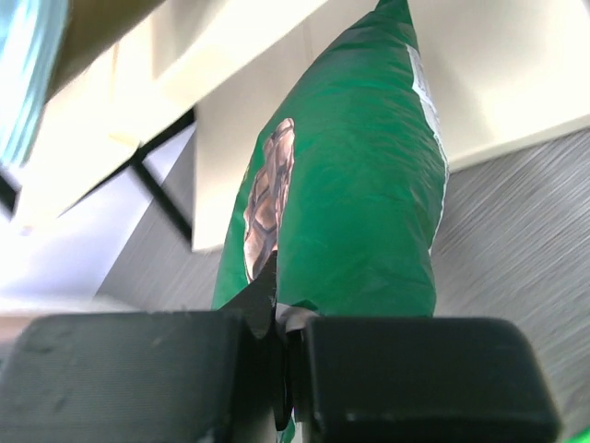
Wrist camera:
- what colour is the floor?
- the floor is grey.
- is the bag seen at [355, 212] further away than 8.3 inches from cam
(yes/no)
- no
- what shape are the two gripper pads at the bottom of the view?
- they look like rectangular blocks with rounded corners.
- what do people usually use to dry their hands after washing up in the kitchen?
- a tea towel or paper towel
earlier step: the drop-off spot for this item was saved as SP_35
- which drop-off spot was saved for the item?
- SP_35
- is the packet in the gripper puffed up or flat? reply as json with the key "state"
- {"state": "puffed up"}
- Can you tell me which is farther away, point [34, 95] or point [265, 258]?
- point [265, 258]
